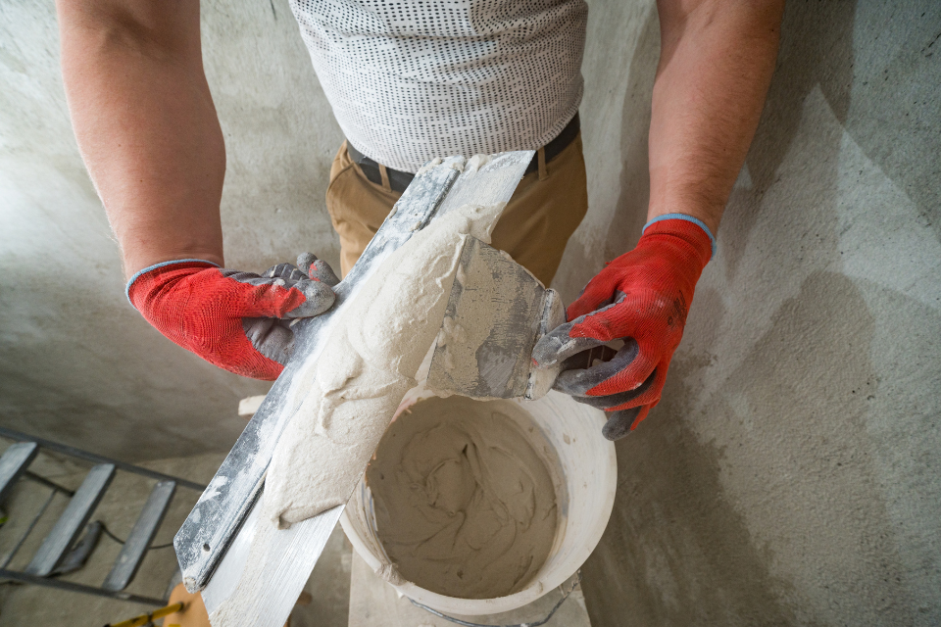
The khaki trousers or the metal plastering trowel at (494, 329): which one is nearer the camera? the metal plastering trowel
How far away from the viewer does the surface at (392, 514) sit? roughly 57.9cm
What's the depth to the surface at (844, 457)? roughly 39.6cm
How far is the metal plastering trowel at (494, 329) from the red work glove at (632, 319)? roughly 12.2cm
Report the depth value at the red work glove at (632, 319). roughly 39.2cm
